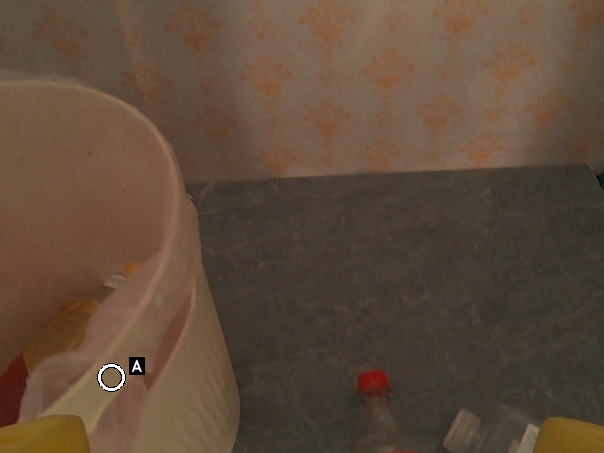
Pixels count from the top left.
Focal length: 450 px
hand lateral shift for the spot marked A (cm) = 8.4 left
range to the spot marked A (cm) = 18.7
